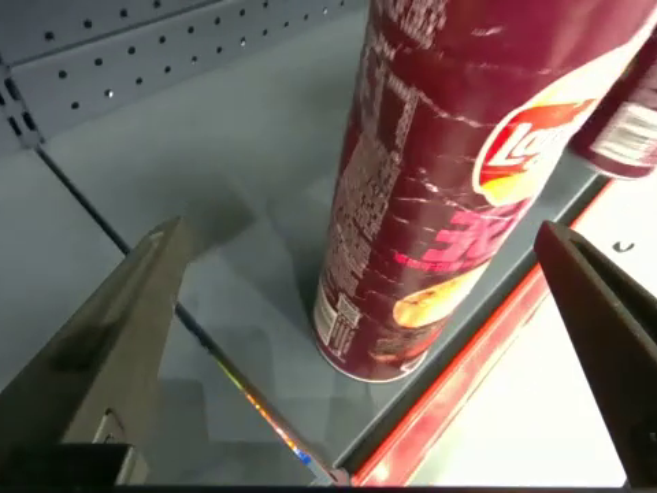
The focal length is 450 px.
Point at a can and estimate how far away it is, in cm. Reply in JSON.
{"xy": [489, 73], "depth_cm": 9.4}
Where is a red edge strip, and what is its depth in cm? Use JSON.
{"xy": [382, 471], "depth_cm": 22.3}
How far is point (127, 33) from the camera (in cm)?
31.5
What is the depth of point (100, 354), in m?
0.079
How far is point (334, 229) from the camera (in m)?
0.181
